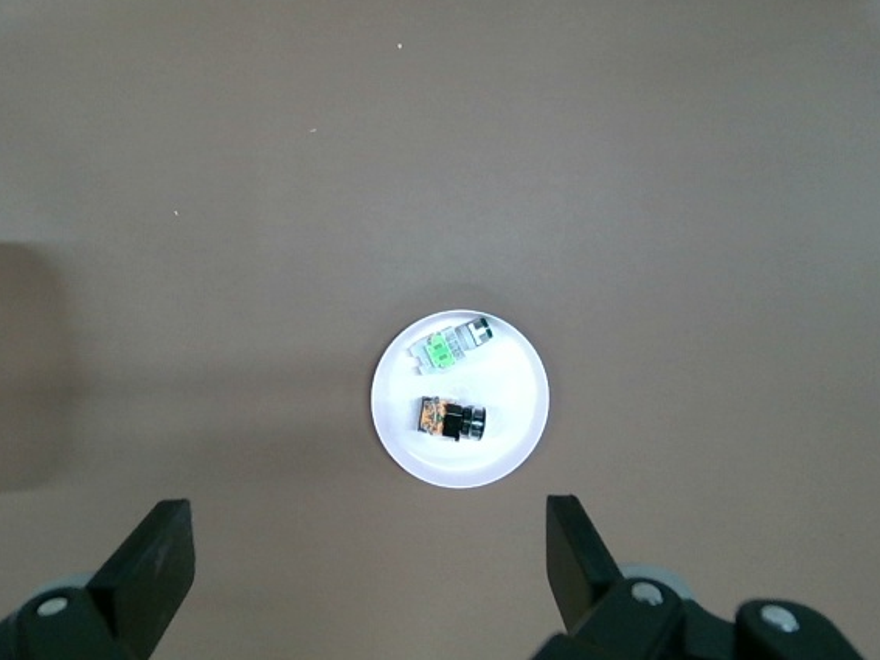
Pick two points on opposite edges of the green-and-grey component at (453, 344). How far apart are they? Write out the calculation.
Actual size ≈ 7.9 cm
Edges: (420, 362), (489, 327)
Apparent size = √((489 − 420)² + (362 − 327)²) = 77 px
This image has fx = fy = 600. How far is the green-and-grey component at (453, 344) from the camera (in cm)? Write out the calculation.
Depth = focal length × actual size / apparent size = 600 × 7.9 / 77 = 61.6 cm
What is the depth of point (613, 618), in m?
0.098
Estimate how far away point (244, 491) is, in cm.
62.7
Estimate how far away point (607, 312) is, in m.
0.643
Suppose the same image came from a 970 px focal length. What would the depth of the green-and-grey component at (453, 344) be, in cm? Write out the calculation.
Depth = focal length × actual size / apparent size = 970 × 7.9 / 77 = 99.5 cm
